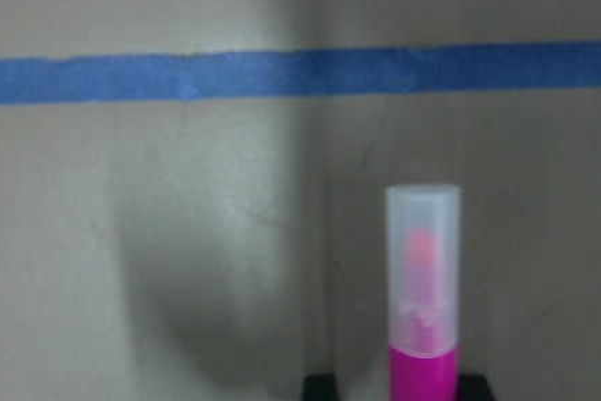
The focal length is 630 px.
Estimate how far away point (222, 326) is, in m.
0.15
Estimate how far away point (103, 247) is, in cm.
15.2
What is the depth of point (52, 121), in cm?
14.6
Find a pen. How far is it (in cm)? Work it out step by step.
Pixel: (421, 210)
Endpoints: (390, 348), (456, 348)
Size in the image = 456 − 390 = 66 px
Physical size ≈ 1.5 cm
Depth = focal length × physical size / size in the image = 630 × 1.5 / 66 = 14.3 cm
